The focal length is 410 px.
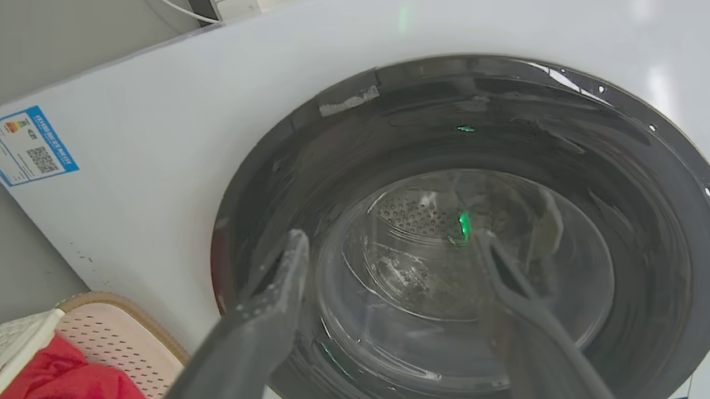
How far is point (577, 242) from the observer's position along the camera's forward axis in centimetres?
36.7

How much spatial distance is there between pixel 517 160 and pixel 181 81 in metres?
0.297

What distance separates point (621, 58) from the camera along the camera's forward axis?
0.283 meters

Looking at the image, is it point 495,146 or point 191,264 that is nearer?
point 495,146

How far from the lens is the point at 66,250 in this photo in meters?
0.531

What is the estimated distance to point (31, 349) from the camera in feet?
1.163

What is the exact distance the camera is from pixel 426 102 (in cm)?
30.3

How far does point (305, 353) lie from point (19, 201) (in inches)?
15.08

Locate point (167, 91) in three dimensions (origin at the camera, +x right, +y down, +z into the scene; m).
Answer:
(-0.166, -0.097, 0.384)

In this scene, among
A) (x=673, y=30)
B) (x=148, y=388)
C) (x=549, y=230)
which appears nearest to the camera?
(x=673, y=30)

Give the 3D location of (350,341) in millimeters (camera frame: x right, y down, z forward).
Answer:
(-4, 171, 483)

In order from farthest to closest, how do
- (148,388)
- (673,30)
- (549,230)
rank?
(148,388)
(549,230)
(673,30)

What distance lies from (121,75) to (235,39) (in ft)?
0.399

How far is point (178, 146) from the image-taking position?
0.409 metres

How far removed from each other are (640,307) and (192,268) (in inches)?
18.85

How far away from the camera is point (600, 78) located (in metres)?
0.281

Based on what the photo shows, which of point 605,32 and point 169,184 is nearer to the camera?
point 605,32

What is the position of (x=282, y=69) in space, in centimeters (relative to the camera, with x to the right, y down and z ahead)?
(-5.9, -10.7, 34.7)

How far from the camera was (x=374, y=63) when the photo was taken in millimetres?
325

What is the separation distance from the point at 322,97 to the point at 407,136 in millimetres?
72

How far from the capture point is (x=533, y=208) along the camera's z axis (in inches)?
14.93

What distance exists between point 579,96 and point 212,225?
369 millimetres
